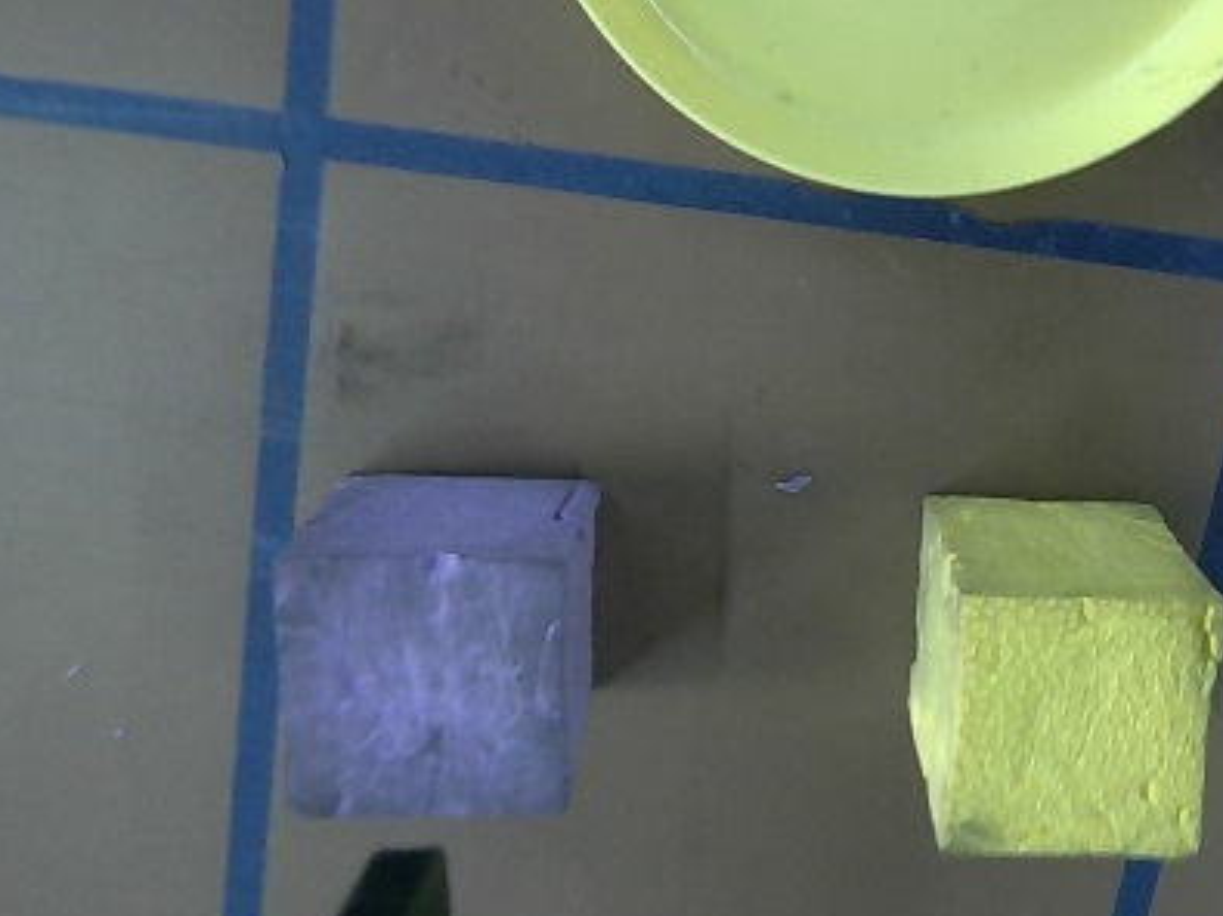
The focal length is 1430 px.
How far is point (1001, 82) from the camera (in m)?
0.330
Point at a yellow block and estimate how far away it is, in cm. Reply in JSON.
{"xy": [1069, 673], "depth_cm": 30.4}
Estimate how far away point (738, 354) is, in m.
0.349
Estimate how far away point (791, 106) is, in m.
0.328
